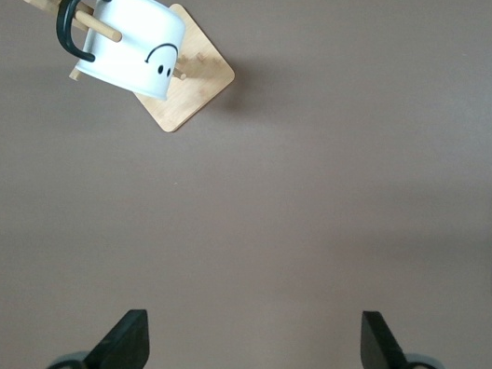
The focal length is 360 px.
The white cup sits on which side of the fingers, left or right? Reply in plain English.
Pretty sure it's left.
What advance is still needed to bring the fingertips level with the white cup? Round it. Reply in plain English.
Close to 19 cm.
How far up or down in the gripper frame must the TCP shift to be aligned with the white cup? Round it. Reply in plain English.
Move 17 cm up.
